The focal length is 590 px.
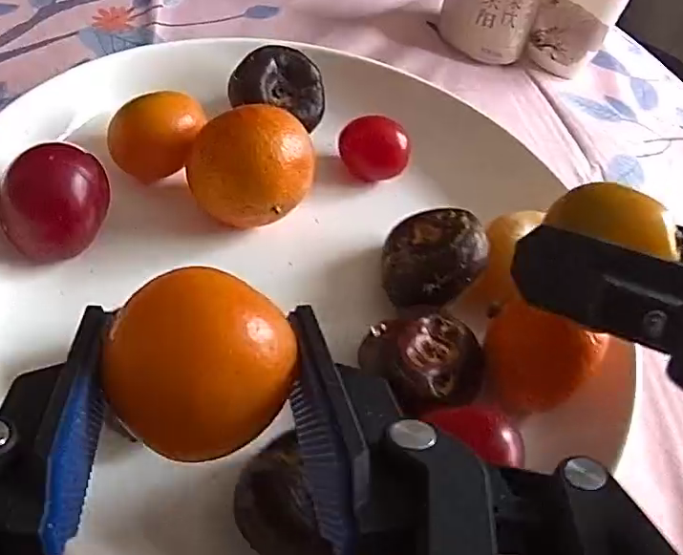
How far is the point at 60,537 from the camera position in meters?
0.07

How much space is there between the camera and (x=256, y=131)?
0.20 meters

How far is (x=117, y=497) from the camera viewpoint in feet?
0.48

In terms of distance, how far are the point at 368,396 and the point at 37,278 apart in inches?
5.46

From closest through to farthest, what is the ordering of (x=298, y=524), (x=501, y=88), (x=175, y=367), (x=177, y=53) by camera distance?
(x=175, y=367) < (x=298, y=524) < (x=177, y=53) < (x=501, y=88)

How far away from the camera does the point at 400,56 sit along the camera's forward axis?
35.5cm

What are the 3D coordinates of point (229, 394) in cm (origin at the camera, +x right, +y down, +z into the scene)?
(-1.8, 2.0, 9.8)

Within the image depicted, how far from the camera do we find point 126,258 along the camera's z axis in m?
0.20

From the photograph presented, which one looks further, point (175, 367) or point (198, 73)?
point (198, 73)

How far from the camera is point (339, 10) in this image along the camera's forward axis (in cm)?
37.1

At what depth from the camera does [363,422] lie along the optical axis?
0.09 metres

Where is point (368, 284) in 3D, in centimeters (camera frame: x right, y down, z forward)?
(1.0, 0.3, 22.6)

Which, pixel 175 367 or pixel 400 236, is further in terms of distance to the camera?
pixel 400 236

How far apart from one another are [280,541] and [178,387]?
0.07m

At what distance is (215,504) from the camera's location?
157 mm

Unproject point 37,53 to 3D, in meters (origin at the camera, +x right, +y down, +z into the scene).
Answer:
(-0.164, -0.122, 0.273)

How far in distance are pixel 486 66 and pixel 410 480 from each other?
13.91 inches

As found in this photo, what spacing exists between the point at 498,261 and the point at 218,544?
0.447ft

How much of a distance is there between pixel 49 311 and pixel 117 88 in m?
0.11

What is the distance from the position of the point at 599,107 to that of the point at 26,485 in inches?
16.05

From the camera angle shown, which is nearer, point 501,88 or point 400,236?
point 400,236

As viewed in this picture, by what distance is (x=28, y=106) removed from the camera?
199 millimetres

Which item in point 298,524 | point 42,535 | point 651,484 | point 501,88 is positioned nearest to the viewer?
point 42,535
